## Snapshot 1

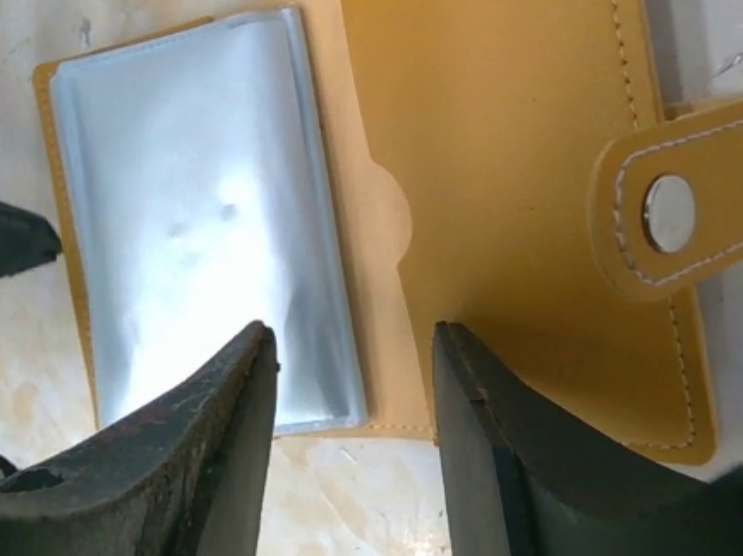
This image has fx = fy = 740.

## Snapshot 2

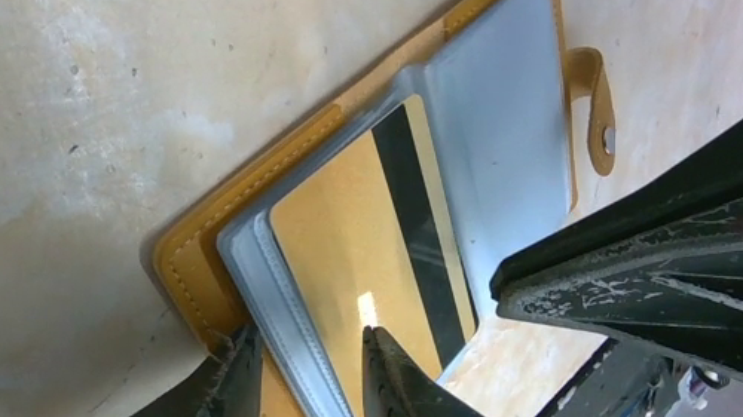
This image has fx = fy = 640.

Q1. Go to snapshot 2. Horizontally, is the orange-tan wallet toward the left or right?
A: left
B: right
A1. A

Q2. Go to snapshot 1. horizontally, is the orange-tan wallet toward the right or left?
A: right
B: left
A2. A

